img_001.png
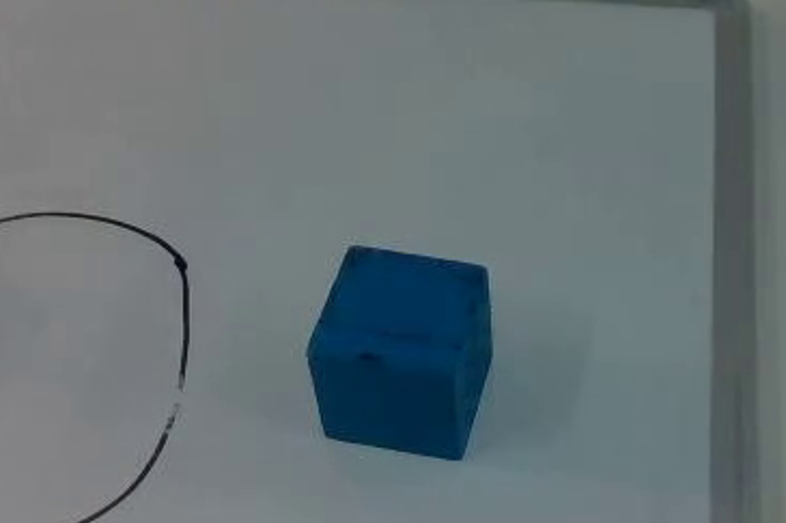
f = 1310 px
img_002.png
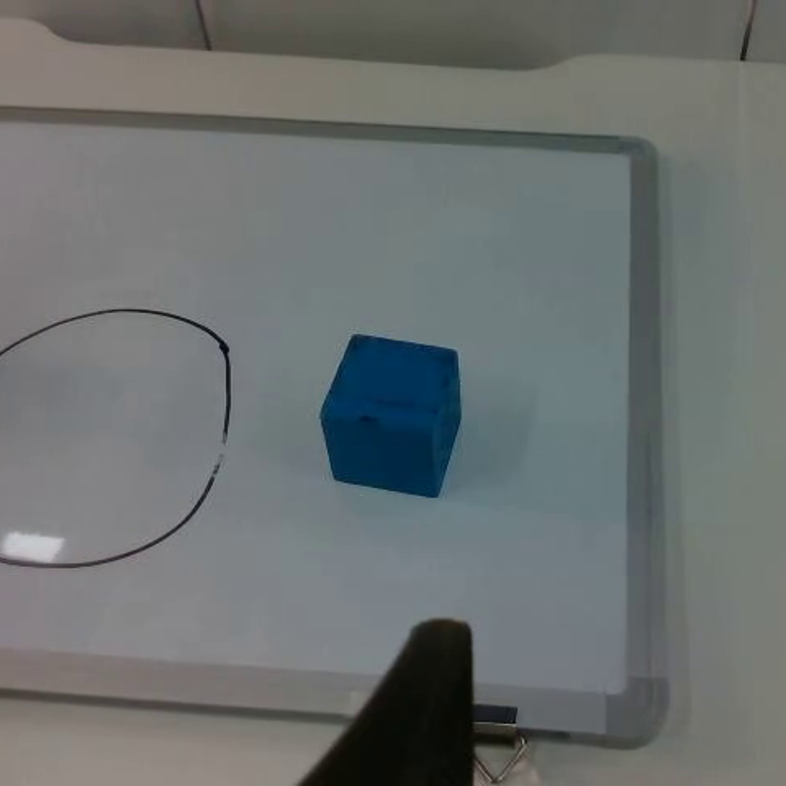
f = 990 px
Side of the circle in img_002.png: left.
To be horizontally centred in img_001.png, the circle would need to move right.
